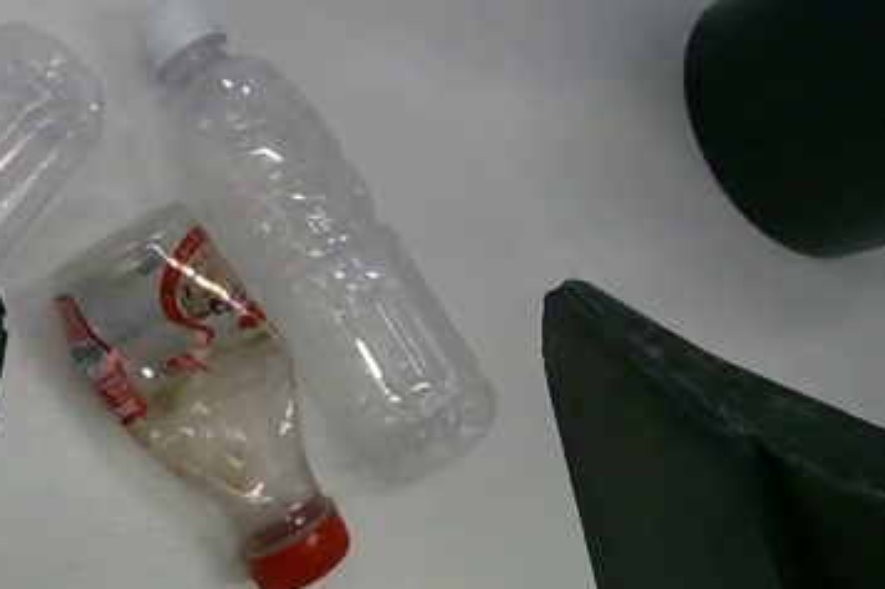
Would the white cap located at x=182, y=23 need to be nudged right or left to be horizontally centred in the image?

right

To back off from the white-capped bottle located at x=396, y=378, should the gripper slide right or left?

left

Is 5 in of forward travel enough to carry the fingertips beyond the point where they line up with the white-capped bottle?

yes

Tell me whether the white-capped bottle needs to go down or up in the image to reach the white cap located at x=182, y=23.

up

